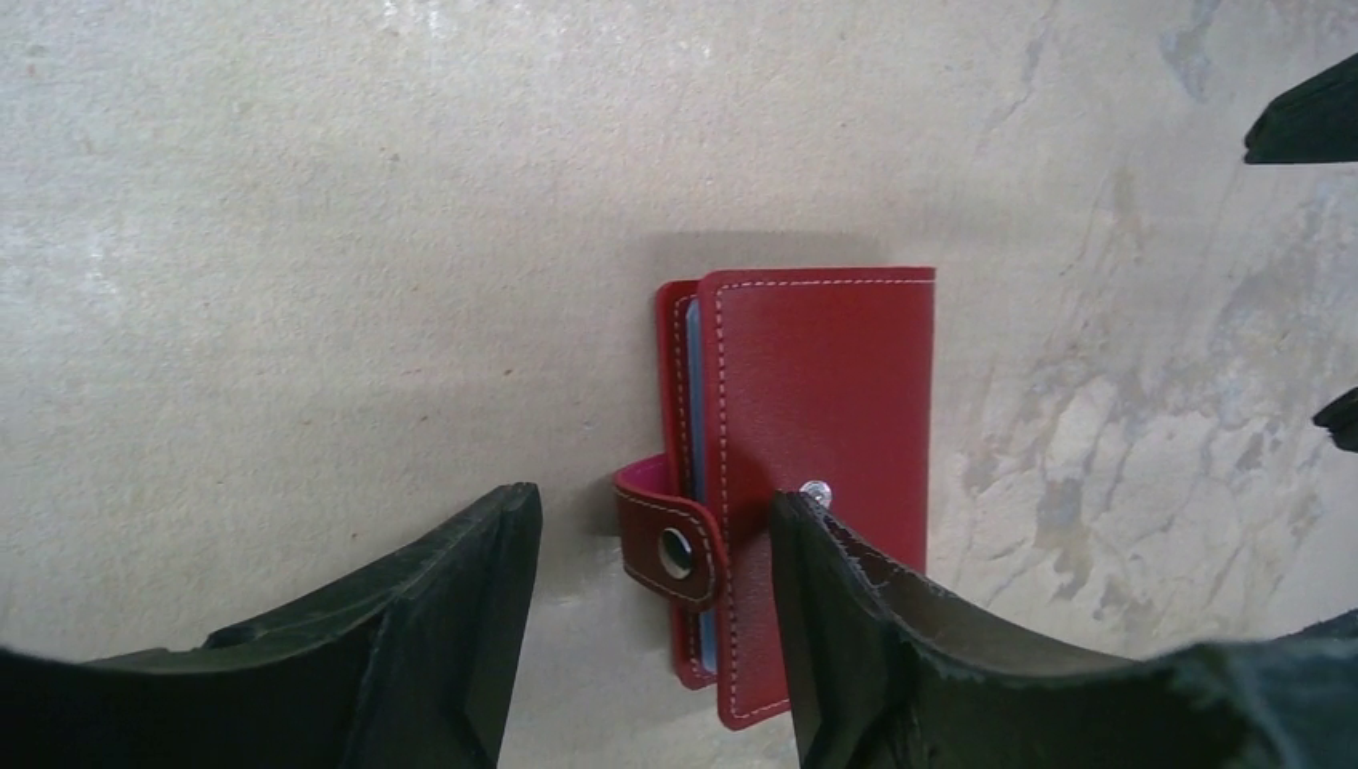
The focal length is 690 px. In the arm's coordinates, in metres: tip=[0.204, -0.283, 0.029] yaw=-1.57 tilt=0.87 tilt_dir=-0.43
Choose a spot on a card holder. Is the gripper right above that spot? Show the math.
Card holder: at (812, 340)
Spot straight below the gripper: (652, 503)
Offset right in the picture ≈ 0.035 m
Offset up in the picture ≈ 0.036 m
Picture right, in the arm's axes = (cos(yaw), sin(yaw)) = (cos(-1.57), sin(-1.57)) = (0.001, -1.000)
Picture up, in the arm's axes = (-sin(yaw), cos(yaw)) = (1.000, 0.001)
Move = offset right · picture right + offset up · picture up = 0.035 · (0.001, -1.000) + 0.036 · (1.000, 0.001) = (0.036, -0.035) m
Goal = tip + move = (0.204, -0.283) + (0.036, -0.035) = (0.240, -0.318) m
Length of the move = √(0.036² + (-0.035)²) = 0.050 m
Lined up (within 0.02 m)? 0.050 ≥ 0.02, so no
